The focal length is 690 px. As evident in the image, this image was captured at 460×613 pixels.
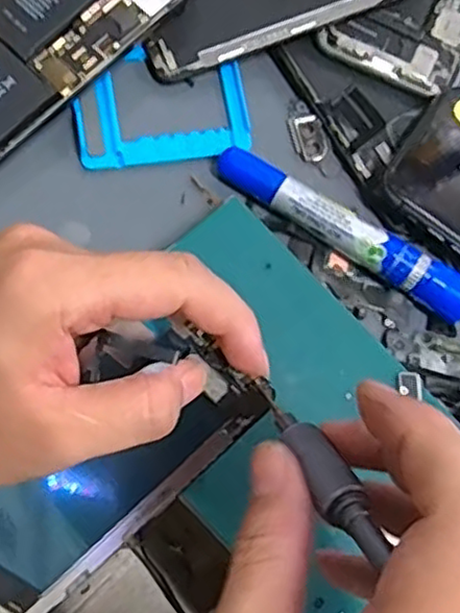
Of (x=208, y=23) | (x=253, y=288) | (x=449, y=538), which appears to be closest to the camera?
(x=449, y=538)

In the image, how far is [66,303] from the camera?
208 millimetres

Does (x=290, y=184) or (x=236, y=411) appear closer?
(x=236, y=411)

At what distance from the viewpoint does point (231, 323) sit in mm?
236

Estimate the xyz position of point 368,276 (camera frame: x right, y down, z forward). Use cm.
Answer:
(6.4, -1.3, 33.3)

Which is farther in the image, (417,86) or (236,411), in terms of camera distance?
(417,86)

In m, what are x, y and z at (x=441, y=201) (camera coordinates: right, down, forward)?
(0.096, -0.048, 0.334)

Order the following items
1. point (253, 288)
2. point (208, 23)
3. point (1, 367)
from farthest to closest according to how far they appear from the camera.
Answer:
point (208, 23) > point (253, 288) > point (1, 367)

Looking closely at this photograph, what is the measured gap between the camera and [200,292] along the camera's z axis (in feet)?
0.74

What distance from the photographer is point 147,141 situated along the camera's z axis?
33.2cm

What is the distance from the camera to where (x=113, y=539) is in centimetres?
27.6

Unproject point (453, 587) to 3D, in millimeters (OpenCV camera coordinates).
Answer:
(49, 63, 157)

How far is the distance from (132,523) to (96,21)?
0.764 ft

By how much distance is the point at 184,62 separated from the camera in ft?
1.12

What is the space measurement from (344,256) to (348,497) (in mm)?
150

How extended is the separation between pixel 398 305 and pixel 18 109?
7.84 inches

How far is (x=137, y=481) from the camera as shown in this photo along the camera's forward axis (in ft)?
0.89

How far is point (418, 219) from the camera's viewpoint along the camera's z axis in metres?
0.33

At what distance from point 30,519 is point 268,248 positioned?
0.15 metres

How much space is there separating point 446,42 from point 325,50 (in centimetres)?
6.1

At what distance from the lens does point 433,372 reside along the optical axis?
12.74 inches

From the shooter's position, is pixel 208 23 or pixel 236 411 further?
pixel 208 23
